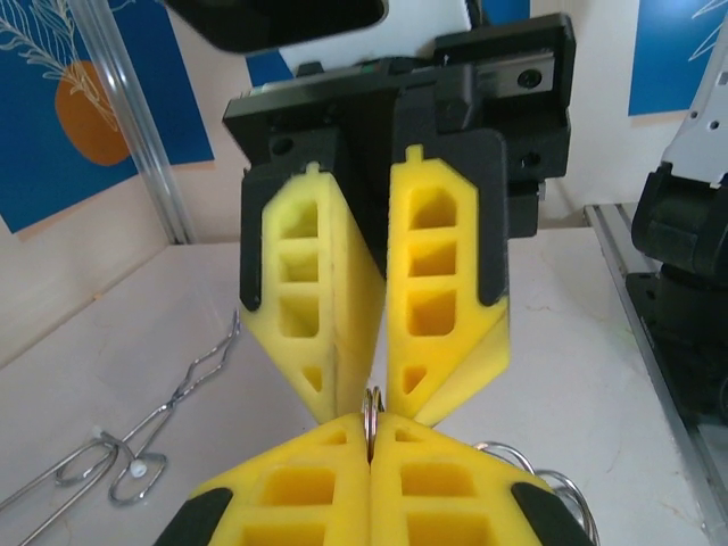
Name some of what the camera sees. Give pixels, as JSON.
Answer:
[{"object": "keyring", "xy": [371, 407]}]

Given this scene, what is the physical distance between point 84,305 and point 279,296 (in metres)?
0.698

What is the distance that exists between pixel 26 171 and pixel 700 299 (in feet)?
2.615

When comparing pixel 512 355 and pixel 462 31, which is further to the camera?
pixel 512 355

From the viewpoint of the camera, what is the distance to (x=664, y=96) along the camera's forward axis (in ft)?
1.860

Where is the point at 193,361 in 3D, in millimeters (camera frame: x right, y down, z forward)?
(-186, 97, 487)

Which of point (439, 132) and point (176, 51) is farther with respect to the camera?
point (176, 51)

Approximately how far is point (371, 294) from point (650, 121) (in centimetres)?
62.0

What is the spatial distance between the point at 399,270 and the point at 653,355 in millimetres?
374

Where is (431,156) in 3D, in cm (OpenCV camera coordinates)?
(1.5, -2.7, 10.3)

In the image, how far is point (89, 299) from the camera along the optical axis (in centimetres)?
69.7

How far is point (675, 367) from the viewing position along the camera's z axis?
355mm

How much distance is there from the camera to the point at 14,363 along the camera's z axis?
54.7 centimetres

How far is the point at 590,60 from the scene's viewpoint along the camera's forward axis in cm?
56.8

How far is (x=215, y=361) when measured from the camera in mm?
479

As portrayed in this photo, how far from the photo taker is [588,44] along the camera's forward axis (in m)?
0.560

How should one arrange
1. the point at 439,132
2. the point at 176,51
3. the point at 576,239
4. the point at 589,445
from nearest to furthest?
the point at 439,132 → the point at 589,445 → the point at 576,239 → the point at 176,51

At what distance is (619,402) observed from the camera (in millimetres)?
343
